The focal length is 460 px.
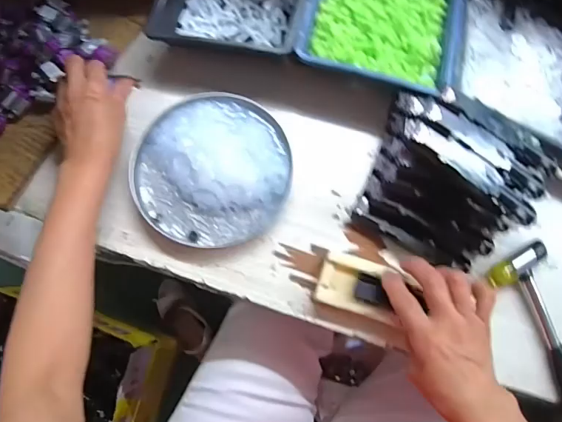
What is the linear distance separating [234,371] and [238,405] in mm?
36

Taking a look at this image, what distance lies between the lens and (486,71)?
420 millimetres

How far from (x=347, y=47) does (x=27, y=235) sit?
0.361 meters

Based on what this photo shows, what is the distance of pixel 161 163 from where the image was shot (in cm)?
41.2

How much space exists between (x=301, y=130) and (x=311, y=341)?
0.229 meters

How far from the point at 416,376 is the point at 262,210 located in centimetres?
19.3

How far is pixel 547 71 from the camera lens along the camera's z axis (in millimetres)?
410

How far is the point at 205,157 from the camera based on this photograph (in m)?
0.403

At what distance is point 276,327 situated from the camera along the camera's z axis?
18.83 inches

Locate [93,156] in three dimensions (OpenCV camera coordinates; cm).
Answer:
(-16.1, -5.0, 37.2)

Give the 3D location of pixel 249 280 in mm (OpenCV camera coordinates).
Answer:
(-28, 60, 394)

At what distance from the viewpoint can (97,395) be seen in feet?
2.171

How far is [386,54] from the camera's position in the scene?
0.407 meters

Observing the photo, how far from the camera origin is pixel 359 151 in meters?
0.430

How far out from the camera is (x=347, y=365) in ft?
1.963

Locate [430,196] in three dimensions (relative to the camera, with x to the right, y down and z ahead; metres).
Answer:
(0.125, -0.014, 0.367)
